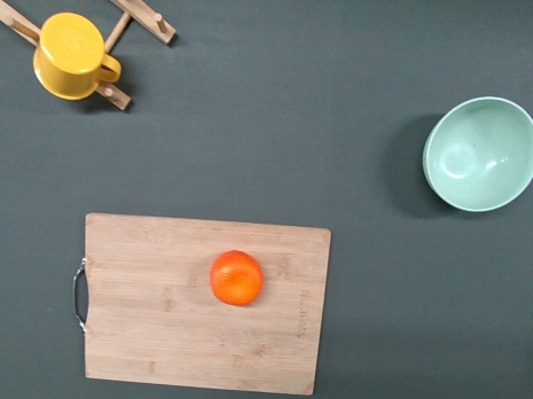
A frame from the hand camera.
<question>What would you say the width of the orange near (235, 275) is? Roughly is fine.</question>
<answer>Just about 7 cm.</answer>
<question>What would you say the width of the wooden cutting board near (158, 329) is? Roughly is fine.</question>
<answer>Just about 32 cm.</answer>
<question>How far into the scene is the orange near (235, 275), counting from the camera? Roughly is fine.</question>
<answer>54 cm.</answer>
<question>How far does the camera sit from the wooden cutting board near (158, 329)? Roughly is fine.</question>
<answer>About 63 cm.</answer>
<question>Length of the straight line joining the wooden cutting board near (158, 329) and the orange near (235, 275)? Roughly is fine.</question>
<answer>roughly 15 cm</answer>
